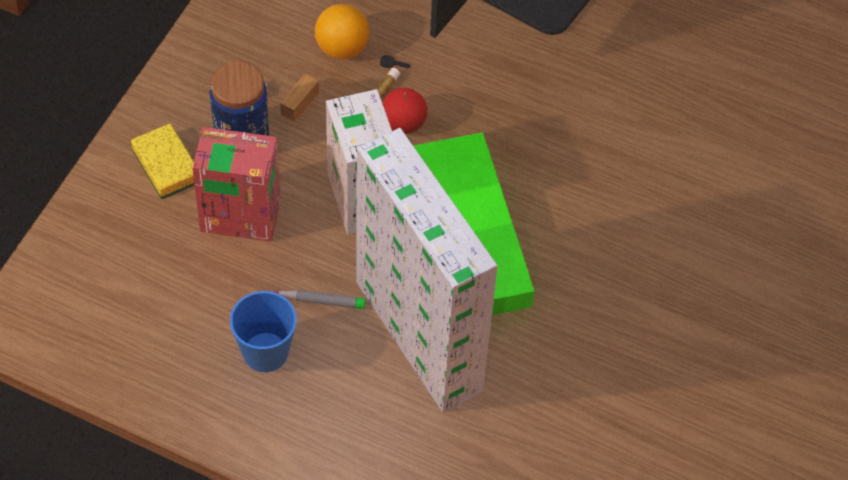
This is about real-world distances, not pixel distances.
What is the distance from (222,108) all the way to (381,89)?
9.75 inches

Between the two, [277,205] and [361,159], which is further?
[277,205]

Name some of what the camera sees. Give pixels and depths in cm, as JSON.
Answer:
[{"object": "jar", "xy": [239, 99], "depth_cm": 252.8}, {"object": "block", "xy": [299, 97], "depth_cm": 265.9}]

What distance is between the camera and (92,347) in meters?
2.480

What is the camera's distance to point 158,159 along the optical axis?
8.534 feet

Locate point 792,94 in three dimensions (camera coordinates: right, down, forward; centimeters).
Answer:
(50.0, -19.7, 272.0)

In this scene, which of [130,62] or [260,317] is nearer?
[260,317]

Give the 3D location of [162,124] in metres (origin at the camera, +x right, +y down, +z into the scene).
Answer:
(-0.347, -0.153, 2.662)

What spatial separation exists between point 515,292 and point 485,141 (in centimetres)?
23.1

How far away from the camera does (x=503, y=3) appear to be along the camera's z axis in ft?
9.109

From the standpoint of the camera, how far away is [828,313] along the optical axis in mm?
2538

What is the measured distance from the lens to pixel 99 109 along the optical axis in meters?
3.719

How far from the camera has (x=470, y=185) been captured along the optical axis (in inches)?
101.44

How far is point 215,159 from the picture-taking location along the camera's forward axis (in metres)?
2.457

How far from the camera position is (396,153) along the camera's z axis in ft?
7.497

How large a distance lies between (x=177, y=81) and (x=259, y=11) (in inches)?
6.35

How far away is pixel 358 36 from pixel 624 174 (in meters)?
0.400
